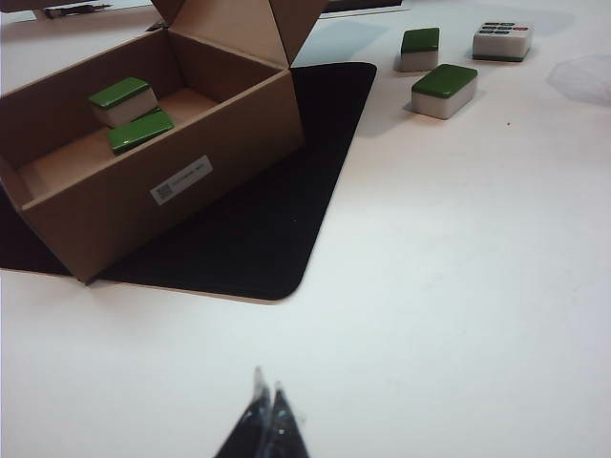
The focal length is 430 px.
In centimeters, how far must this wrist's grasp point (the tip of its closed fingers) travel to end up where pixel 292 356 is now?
11.6

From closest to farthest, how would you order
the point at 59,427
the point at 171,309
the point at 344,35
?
the point at 59,427 → the point at 171,309 → the point at 344,35

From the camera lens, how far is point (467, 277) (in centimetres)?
22.5

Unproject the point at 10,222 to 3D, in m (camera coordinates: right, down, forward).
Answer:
(-0.229, -0.004, 0.333)

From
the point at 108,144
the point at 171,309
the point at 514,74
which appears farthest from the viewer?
the point at 108,144

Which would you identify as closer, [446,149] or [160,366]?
[160,366]

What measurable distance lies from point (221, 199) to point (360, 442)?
7.35 inches

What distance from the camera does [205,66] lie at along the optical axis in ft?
1.301

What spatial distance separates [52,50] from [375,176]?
24.40 inches

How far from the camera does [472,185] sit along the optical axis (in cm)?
27.4

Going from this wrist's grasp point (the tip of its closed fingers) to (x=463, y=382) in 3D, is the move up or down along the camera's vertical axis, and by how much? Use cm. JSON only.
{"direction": "down", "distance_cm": 2.9}

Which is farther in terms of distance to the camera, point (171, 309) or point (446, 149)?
point (446, 149)

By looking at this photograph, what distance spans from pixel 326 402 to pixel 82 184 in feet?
0.558

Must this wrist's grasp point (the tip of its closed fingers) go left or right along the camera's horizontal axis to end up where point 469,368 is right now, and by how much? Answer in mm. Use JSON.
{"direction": "right", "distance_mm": 78}

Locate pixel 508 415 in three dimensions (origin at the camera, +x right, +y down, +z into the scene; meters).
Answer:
(0.078, 0.075, 0.173)

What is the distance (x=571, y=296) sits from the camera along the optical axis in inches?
8.12

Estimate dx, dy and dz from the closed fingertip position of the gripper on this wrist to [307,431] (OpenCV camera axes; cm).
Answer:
(0.8, 4.8, 8.6)

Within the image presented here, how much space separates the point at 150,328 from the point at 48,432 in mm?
64

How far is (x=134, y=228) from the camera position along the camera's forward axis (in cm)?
26.9

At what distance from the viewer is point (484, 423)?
0.173 m

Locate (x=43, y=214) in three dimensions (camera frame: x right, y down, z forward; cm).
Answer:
(-14.1, -0.7, 23.0)

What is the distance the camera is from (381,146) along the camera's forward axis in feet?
1.060

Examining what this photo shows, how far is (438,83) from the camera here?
332 millimetres

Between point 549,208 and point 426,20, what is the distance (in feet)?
1.048

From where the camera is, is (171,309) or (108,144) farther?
(108,144)

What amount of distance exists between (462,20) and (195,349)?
432 millimetres

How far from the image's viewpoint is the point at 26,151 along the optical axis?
38.5 centimetres
